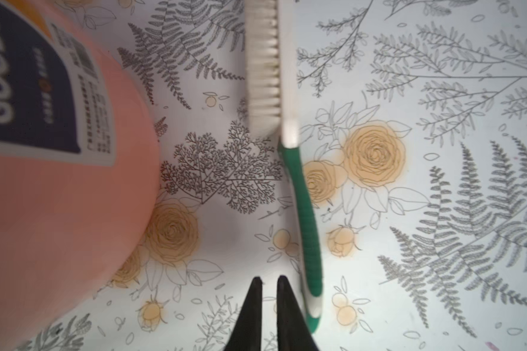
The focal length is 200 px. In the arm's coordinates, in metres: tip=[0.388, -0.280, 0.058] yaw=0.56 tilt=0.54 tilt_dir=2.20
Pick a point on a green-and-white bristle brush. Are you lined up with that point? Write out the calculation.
Green-and-white bristle brush: at (270, 52)
Spot straight below the gripper: (269, 256)
Gap right in the image ≈ 0.001 m
Gap up in the image ≈ 0.130 m
Image right, in the arm's axes = (cos(yaw), sin(yaw)) = (cos(0.56), sin(0.56)) = (0.847, 0.531)
Image up, in the arm's axes = (-sin(yaw), cos(yaw)) = (-0.531, 0.847)
Move = gap right * image right + gap up * image up = 0.001 * (0.847, 0.531) + 0.130 * (-0.531, 0.847) = (-0.068, 0.111) m
Goal = tip + move = (0.388, -0.280) + (-0.068, 0.111) = (0.320, -0.169) m
Length of the move = sqrt((-0.068)^2 + 0.111^2) = 0.130 m
Lined up (within 0.02 m)? 0.130 >= 0.02, so no
